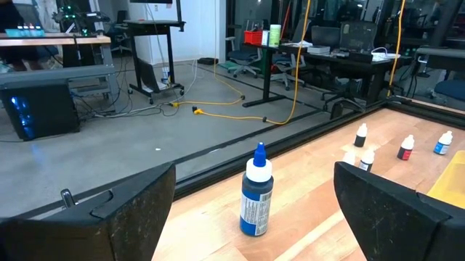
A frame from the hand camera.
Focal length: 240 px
Q: Side of the blue-capped bottle at pixel (257, 178) with respect to the end effector: left or right?
A: My answer: right.
Q: Let me know the depth of the blue-capped bottle at pixel (257, 178).
A: Depth: 24.4 cm.
Q: Which way in the onboard image, up or down, gets the tool pointing at the blue-capped bottle at pixel (257, 178)?
A: The gripper should go down.
